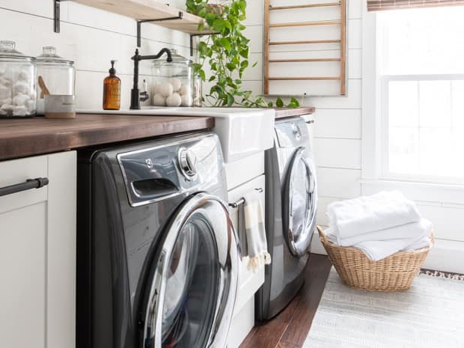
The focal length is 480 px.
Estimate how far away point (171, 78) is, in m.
2.391
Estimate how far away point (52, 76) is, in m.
1.620
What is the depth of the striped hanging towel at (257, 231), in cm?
189.5
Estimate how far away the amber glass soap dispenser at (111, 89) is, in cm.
204.3
